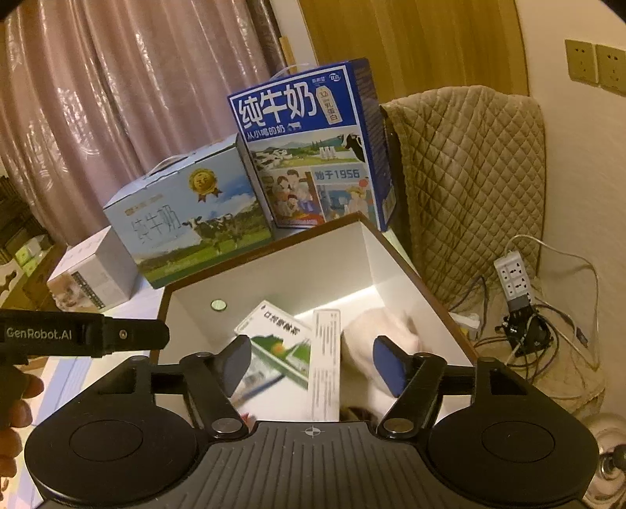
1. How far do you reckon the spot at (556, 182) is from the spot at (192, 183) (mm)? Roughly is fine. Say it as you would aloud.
seven hundred ninety-four millimetres
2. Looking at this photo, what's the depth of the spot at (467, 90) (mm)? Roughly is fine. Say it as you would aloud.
four hundred thirty-seven millimetres
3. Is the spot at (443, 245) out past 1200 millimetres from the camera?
nope
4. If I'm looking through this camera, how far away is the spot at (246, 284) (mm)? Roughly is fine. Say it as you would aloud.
three hundred forty-two millimetres
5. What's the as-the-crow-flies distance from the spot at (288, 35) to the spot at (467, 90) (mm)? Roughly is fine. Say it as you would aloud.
four hundred eighty-nine millimetres
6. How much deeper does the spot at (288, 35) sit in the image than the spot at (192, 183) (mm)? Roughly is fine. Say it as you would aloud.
one hundred sixty-five millimetres
